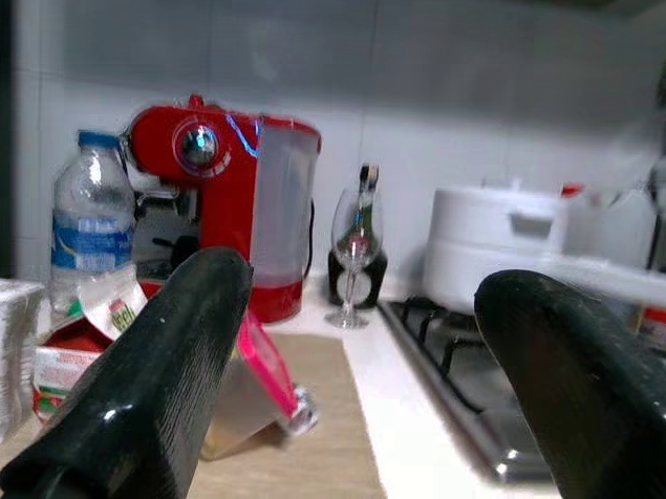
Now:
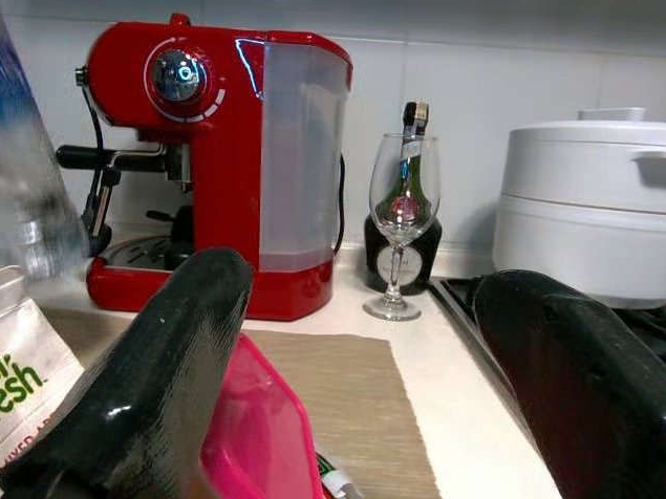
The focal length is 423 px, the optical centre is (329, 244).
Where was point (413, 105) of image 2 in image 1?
[367, 168]
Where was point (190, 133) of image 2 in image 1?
[203, 184]
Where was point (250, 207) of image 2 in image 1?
[243, 238]
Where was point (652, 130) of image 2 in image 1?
[520, 197]
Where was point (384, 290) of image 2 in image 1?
[341, 307]
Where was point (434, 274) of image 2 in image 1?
[381, 295]
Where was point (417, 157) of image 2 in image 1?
[369, 205]
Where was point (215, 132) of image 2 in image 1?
[221, 184]
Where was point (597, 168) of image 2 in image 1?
[487, 220]
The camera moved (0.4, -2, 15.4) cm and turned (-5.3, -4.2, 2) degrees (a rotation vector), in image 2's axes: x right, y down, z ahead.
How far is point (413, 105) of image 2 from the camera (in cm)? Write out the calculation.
Match in image 1: (367, 168)
Lens distortion: small
Without the rotation = (367, 168) rotated by (5.3, 4.2, -2) degrees = (396, 124)
Disparity in y = 124 − 105 = 19 px
Pixels from centre = 124 − 244 = -120 px
Depth = (focal length × move down − pixels from centre × move ahead) / disparity = (423 × (-2) − (-120) × 15.4) / 19 = (-846 − (-1848)) / 19 = 1002 / 19 = 52.7 cm
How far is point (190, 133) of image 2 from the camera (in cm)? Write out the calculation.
Match in image 1: (203, 184)
Lens distortion: small
Without the rotation = (203, 184) rotated by (5.3, 4.2, -2) degrees = (232, 149)
Disparity in x = 232 − 190 = 42 px
Pixels from centre = 232 − 329 = -97 px
Depth = (focal length × move right − pixels from centre × move ahead) / disparity = (423 × 0.4 − (-97) × 15.4) / 42 = (169.2 − (-1493.8)) / 42 = 1663 / 42 = 39.6 cm
